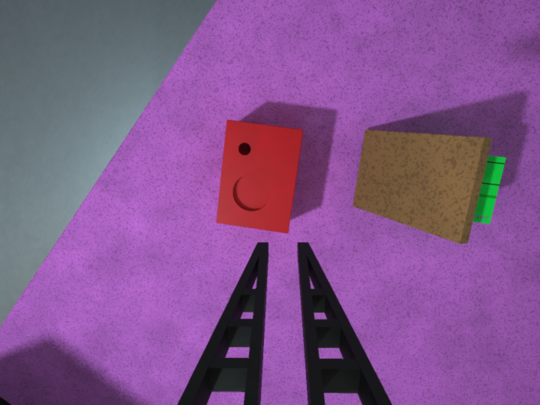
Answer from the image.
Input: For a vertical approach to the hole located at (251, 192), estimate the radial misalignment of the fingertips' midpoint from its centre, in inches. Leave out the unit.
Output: 2
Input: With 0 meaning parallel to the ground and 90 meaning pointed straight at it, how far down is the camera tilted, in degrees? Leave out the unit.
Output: 78
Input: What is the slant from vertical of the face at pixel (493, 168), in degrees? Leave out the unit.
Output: 90
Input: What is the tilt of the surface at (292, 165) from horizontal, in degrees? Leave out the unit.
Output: 0
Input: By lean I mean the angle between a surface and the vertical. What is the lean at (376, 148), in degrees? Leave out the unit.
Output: 32
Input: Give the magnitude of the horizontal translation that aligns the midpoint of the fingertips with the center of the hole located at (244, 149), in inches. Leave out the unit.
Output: 2
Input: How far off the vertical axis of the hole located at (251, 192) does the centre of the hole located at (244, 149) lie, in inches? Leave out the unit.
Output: 2
